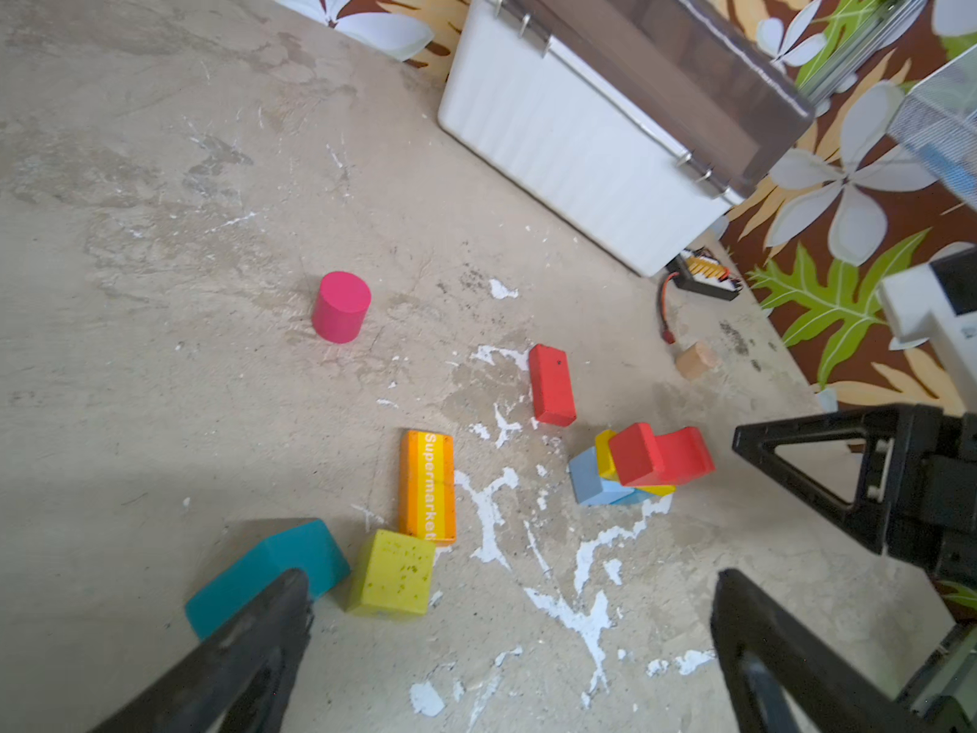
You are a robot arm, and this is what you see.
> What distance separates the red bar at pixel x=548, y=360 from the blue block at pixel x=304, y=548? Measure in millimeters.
It's about 209 mm.
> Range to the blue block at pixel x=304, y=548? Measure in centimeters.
Looks like 18.0 cm.
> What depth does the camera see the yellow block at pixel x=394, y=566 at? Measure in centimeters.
The depth is 18.5 cm.
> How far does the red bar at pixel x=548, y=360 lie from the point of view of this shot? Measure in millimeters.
Around 332 mm.
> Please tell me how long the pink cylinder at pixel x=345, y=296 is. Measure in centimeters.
Around 4.1 cm, longest side.
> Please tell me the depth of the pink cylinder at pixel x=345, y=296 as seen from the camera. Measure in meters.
Its depth is about 0.244 m.
